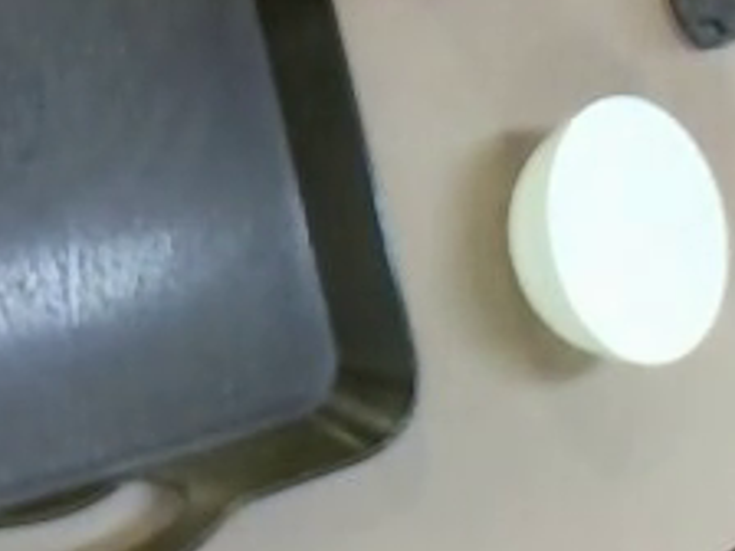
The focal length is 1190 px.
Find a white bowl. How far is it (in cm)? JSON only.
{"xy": [618, 227], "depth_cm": 51.5}
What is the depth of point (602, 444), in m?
0.534
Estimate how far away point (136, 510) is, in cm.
40.3
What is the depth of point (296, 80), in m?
0.456
